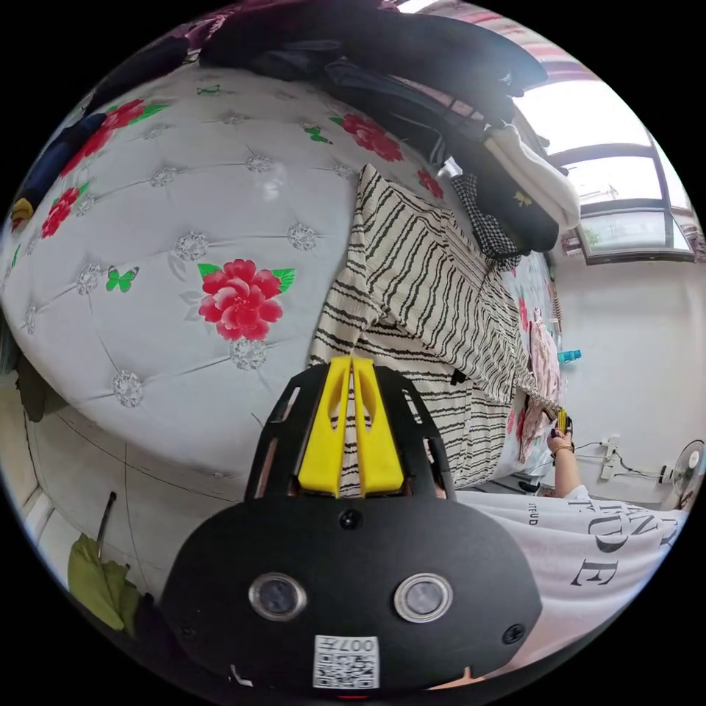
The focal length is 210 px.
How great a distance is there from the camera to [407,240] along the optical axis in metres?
0.262

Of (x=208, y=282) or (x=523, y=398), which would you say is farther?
(x=523, y=398)

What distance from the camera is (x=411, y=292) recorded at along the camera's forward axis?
0.257m

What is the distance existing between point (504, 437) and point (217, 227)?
0.719 metres

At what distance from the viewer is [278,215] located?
0.182 m

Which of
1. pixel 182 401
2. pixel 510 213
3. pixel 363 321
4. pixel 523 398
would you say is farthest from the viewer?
pixel 523 398

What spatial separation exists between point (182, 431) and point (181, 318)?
3.83 inches

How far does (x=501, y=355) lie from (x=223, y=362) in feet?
1.613

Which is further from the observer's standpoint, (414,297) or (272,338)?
(414,297)

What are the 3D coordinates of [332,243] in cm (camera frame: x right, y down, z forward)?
(-2.6, -13.1, 21.4)

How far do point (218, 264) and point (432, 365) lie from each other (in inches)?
11.36

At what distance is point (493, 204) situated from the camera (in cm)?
33.2

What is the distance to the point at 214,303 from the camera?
0.155m

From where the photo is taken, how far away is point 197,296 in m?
0.146

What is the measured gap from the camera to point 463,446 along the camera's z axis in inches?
13.30

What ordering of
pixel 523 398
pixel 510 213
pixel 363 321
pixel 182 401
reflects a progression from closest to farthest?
pixel 182 401
pixel 363 321
pixel 510 213
pixel 523 398

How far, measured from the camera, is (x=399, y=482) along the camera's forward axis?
0.061 metres

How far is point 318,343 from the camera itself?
20.1 centimetres

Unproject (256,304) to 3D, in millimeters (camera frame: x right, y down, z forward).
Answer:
(-91, -50, 175)

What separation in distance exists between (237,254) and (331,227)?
112 mm

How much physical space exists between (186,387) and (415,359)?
0.858ft

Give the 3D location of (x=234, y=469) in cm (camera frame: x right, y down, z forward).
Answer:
(-11.3, 10.4, 15.8)

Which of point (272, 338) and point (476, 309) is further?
point (476, 309)
